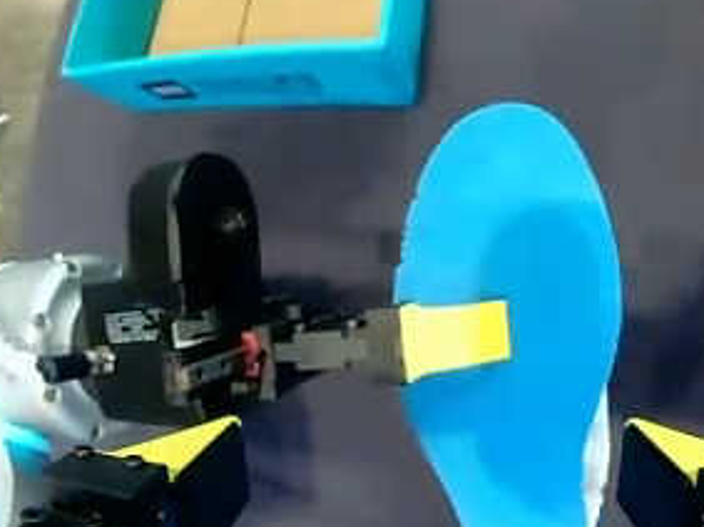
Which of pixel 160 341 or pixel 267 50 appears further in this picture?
pixel 267 50

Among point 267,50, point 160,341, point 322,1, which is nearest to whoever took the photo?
point 160,341

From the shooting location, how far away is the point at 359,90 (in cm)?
48.9

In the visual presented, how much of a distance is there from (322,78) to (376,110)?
8.6 cm

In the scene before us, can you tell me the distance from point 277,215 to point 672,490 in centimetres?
50.9

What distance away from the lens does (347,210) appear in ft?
1.756

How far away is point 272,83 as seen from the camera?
48.6 centimetres

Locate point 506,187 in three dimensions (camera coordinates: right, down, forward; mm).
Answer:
(58, -29, 192)

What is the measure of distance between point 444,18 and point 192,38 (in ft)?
1.027

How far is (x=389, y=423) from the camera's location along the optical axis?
0.516 m

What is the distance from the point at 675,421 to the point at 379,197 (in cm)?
37.8

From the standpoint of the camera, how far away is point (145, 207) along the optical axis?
0.656ft

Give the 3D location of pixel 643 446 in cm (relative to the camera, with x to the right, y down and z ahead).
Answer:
(5.9, 3.9, 9.2)

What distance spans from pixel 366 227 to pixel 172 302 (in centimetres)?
34.7

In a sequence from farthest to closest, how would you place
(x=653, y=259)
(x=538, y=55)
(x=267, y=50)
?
(x=538, y=55) → (x=653, y=259) → (x=267, y=50)

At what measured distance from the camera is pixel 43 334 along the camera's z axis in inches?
8.66

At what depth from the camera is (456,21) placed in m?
0.507

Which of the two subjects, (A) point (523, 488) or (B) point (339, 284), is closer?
(A) point (523, 488)

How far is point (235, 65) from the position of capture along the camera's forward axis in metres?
0.447

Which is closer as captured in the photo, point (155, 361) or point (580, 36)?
point (155, 361)

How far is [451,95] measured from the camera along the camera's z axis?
506 mm

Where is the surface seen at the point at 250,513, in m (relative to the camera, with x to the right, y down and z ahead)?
(-0.128, 0.292, 0.561)
